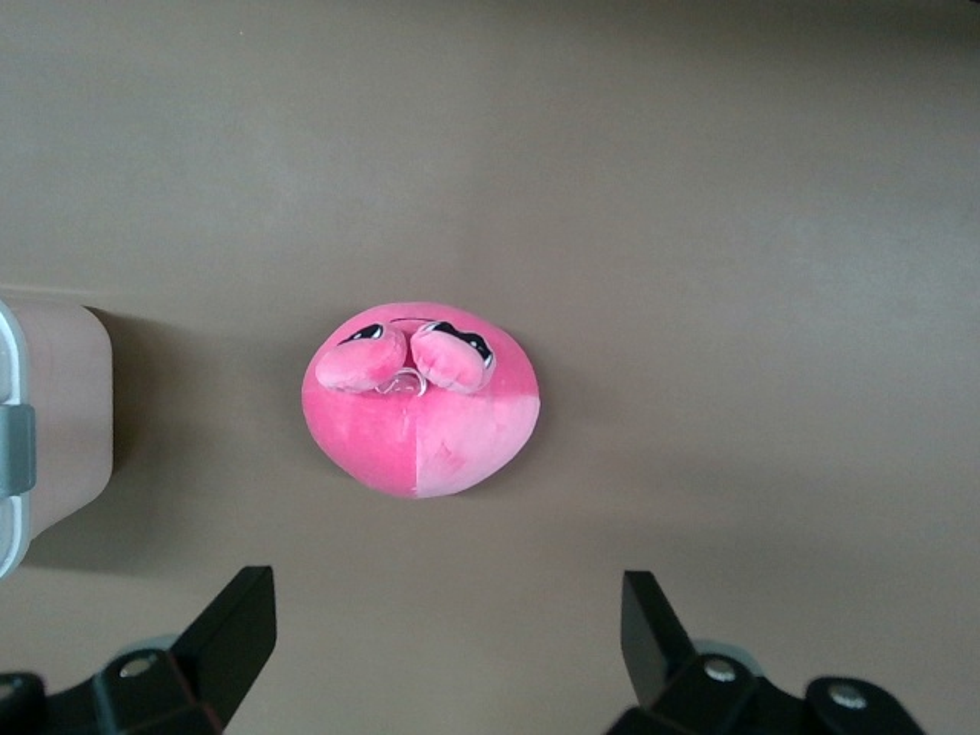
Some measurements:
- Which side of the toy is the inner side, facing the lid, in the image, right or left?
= left
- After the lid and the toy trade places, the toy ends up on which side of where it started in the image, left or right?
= left
